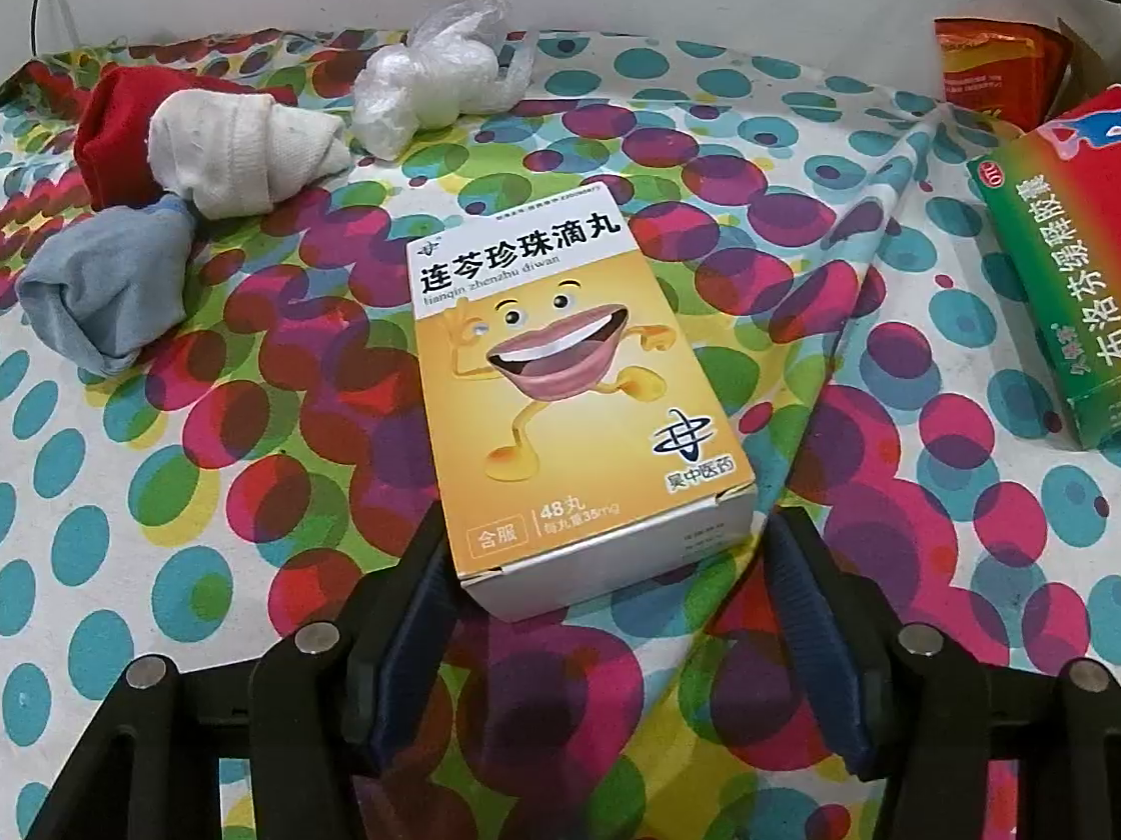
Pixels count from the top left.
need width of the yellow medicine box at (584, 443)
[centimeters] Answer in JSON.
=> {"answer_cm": 5.0}
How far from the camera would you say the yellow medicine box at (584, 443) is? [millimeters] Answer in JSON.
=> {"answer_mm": 103}
